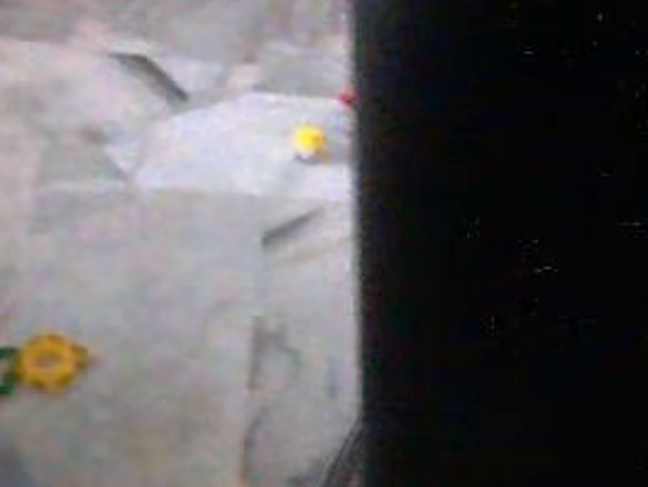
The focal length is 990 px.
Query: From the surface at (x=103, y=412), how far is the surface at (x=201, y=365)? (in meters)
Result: Around 0.114 metres
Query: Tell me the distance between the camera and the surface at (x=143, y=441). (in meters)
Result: Around 1.054 metres
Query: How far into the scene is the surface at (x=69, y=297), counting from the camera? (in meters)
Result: Around 1.237 metres
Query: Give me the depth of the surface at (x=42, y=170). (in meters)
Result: Around 1.451 metres
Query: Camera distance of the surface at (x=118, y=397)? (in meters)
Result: Around 1.105 metres
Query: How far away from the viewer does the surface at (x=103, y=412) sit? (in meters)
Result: Around 1.090 metres
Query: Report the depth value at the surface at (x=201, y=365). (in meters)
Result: Around 1.141 metres
